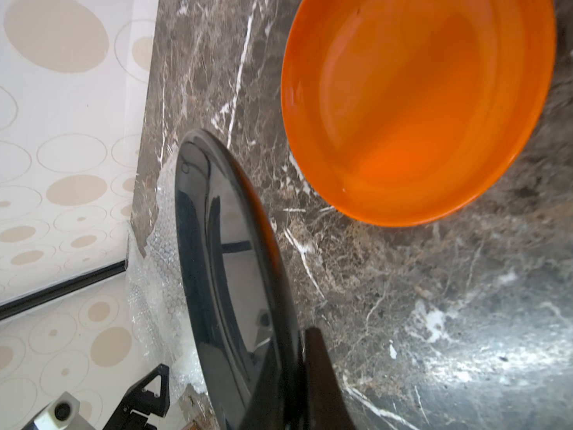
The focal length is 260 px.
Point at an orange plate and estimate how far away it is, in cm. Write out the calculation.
Pixel: (420, 52)
Edges: (281, 94), (546, 94)
Apparent span = 546 - 281 = 265 px
Real span ~ 14.7 cm
Distance = focal length * real span / apparent span = 260 * 14.7 / 265 = 14.4 cm
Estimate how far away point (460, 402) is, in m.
0.17
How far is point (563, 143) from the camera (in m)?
0.12
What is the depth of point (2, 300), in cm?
72.2
